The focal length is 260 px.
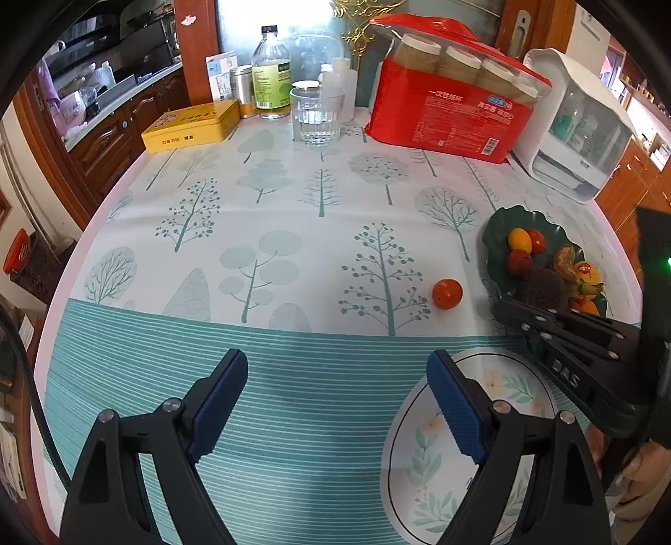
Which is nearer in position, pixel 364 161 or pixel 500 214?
pixel 500 214

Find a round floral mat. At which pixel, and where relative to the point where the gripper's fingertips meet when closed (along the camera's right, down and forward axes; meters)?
(433,457), offset (0.078, 0.102, 0.029)

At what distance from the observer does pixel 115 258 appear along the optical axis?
236 mm

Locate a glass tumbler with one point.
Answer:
[316, 115]

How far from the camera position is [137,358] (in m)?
0.183

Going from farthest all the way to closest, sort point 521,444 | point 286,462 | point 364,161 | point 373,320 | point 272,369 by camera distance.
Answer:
point 364,161 → point 373,320 → point 272,369 → point 286,462 → point 521,444

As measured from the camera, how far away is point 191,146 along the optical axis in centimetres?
36.2

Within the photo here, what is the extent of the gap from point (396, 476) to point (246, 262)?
23.2 centimetres

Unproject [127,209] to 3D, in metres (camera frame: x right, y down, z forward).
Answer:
(-0.306, -0.111, 0.280)

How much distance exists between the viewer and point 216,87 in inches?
14.77

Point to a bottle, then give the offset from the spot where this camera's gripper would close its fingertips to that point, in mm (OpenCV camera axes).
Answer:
[271, 76], offset (-109, -398, 201)

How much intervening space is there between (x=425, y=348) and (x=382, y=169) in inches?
9.84

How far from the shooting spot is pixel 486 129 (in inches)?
12.47

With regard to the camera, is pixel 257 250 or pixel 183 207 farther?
pixel 183 207

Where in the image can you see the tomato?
[447, 294]

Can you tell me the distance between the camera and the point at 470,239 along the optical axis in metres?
0.275

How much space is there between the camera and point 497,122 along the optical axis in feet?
0.975

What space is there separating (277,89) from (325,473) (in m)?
0.540

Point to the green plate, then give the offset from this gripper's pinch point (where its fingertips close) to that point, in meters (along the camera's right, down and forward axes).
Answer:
(491, 234), offset (0.179, -0.092, 0.120)

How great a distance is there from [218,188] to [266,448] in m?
0.302

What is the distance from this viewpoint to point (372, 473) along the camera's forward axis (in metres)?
0.154

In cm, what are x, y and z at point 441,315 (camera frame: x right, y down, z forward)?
(10.0, 2.9, 22.3)

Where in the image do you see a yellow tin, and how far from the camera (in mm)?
(191, 125), 331 mm
